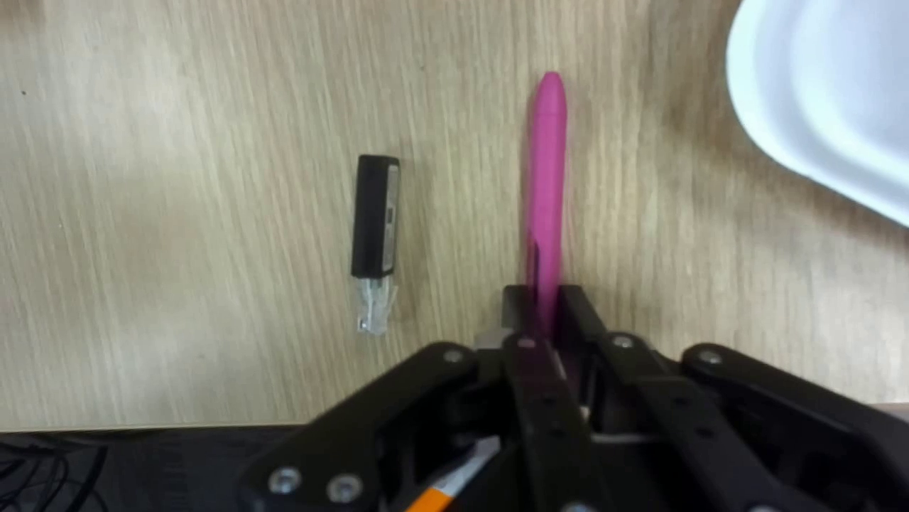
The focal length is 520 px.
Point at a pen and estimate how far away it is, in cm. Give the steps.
Location: (548, 163)
Edge pixels: (528, 204), (562, 205)
Size in the image = sqrt((562 - 528)**2 + (205 - 204)**2) = 34 px
Real size ~ 1.0 cm
Depth = focal length * real size / size in the image = 520 * 1.0 / 34 = 15.3 cm
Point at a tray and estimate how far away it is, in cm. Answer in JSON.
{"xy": [845, 86], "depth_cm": 12.9}
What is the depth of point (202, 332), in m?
0.20
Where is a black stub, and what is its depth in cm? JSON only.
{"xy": [372, 217], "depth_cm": 16.0}
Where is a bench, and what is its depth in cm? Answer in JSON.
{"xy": [213, 306], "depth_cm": 19.3}
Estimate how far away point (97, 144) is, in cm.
19.2
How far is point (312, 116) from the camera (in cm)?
17.4
